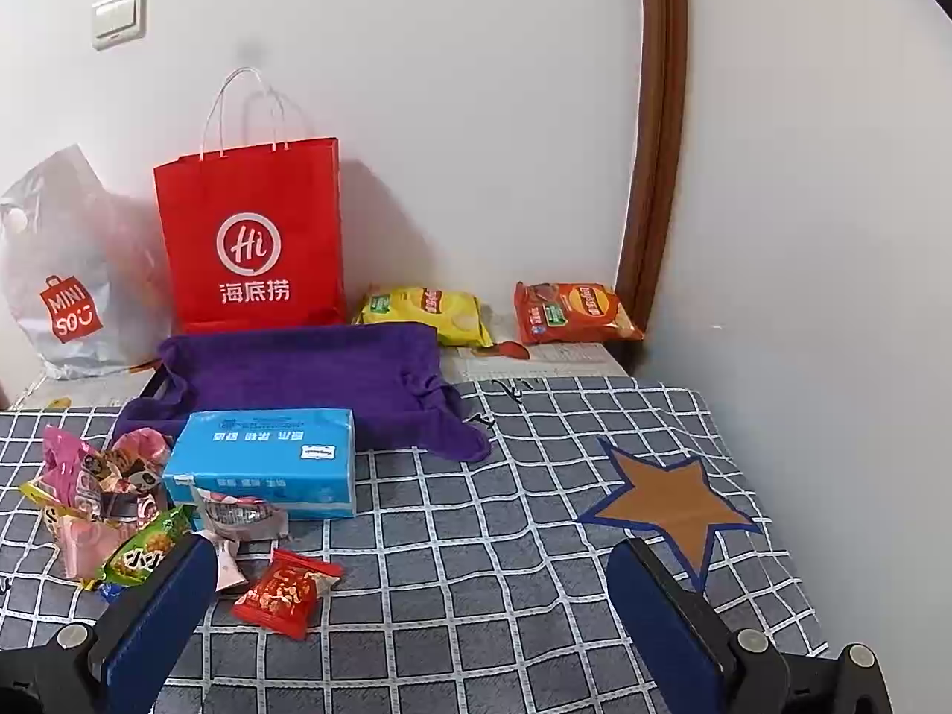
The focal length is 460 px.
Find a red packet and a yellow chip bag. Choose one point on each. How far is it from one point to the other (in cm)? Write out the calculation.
Red packet: at (290, 588), depth ~ 28.4 cm
Yellow chip bag: at (451, 311), depth ~ 62.8 cm
Offset across the image ~ 28.7 cm
Depth offset = 62.8 - 28.4 = 34.4 cm
Distance = sqrt(offset across the image**2 + depth offset**2) = sqrt(28.7**2 + 34.4**2) = 44.8 cm
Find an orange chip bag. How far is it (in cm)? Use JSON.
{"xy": [550, 311], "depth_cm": 64.4}
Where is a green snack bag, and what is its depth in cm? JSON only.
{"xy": [141, 554], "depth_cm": 26.4}
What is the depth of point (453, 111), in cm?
53.4
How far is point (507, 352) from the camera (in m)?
0.615
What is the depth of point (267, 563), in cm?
32.9
